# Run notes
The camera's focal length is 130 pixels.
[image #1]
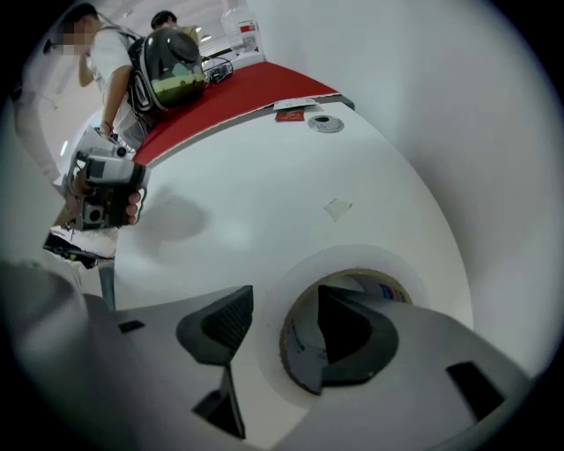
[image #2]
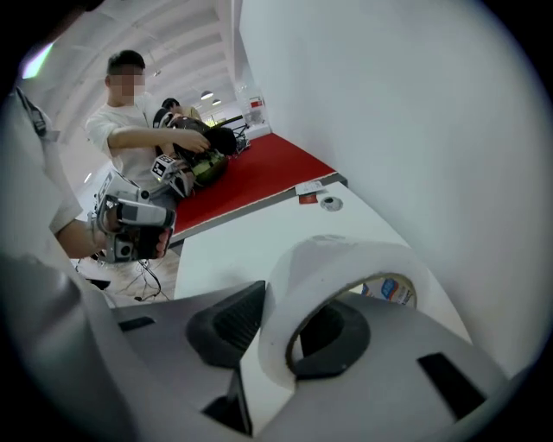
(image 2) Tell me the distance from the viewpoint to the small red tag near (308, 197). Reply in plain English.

42.4 cm or so.

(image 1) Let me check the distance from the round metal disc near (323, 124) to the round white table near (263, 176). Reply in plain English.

Somewhere around 16.1 cm.

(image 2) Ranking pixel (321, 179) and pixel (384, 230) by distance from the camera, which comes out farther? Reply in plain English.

Pixel (321, 179) is deeper.

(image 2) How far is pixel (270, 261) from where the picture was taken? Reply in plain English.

About 30.1 cm from the camera.

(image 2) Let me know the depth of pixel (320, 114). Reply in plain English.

Around 43.9 cm.

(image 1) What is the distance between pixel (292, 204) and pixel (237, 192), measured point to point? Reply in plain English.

That's roughly 8.0 cm.

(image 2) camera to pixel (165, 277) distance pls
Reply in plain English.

Estimated at 134.1 cm.

